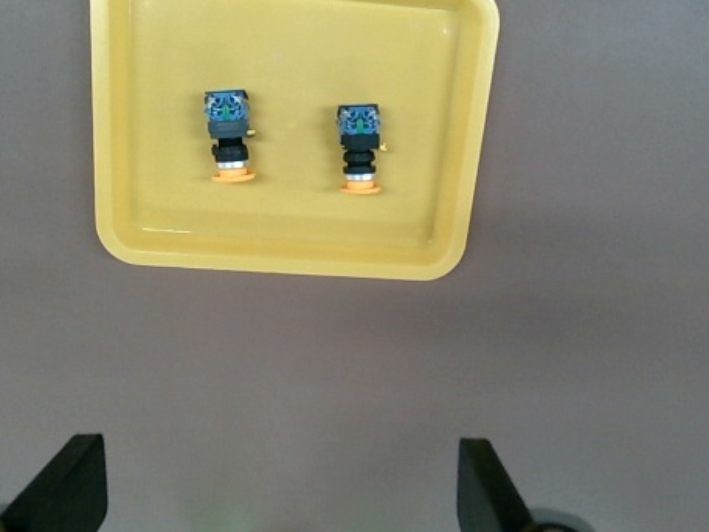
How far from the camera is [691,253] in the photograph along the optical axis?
2.026 feet

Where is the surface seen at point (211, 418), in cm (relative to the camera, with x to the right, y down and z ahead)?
(-14.8, 15.6, 62.1)

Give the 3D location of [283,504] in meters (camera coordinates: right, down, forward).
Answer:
(-0.079, 0.261, 0.667)

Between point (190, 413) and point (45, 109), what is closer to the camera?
point (45, 109)

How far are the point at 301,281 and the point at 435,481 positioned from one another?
0.918ft

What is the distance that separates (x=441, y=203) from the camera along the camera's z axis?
1.853 ft

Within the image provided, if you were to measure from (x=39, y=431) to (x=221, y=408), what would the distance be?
18.7 cm

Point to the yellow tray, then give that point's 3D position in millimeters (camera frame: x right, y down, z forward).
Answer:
[295,234], at (-56, -30, 565)

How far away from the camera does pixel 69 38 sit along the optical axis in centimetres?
48.7

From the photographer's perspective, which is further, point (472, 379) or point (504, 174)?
point (472, 379)

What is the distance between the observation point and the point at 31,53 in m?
0.487

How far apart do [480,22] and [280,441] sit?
1.486 ft

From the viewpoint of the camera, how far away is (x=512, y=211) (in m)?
0.582

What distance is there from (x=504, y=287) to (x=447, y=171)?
13.8 centimetres

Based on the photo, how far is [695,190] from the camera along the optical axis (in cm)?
59.5

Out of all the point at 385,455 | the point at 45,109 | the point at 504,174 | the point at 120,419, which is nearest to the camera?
the point at 45,109

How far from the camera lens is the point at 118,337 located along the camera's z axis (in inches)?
22.86

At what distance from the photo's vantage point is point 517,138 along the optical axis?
559 millimetres
